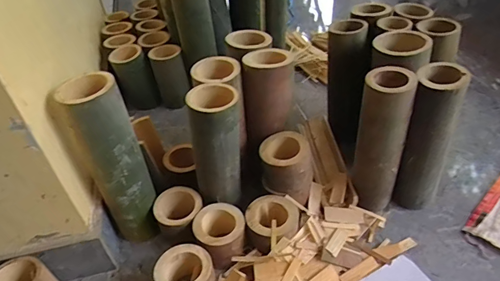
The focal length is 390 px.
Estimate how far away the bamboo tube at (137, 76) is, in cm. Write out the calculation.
Edge pixels: (121, 45), (150, 109)
Physical size ≈ 19.0 cm
Size in the image = √((150 − 121)² + (109 − 45)²) = 70 px
Distance = focal length × physical size / size in the image = 390 × 19.0 / 70 = 105.9 cm
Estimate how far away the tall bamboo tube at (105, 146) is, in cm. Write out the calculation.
Edge pixels: (78, 75), (139, 241)
Physical size ≈ 31.2 cm
Size in the image = √((139 − 78)² + (241 − 75)²) = 177 px
Distance = focal length × physical size / size in the image = 390 × 31.2 / 177 = 68.7 cm
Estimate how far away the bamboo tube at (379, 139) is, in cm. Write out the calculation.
Edge pixels: (393, 66), (369, 211)
Physical size ≈ 26.9 cm
Size in the image = √((393 − 369)² + (211 − 66)²) = 147 px
Distance = focal length × physical size / size in the image = 390 × 26.9 / 147 = 71.4 cm
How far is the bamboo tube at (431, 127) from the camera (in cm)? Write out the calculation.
Edge pixels: (448, 62), (404, 208)
Physical size ≈ 28.1 cm
Size in the image = √((448 − 404)² + (208 − 62)²) = 152 px
Distance = focal length × physical size / size in the image = 390 × 28.1 / 152 = 72.1 cm
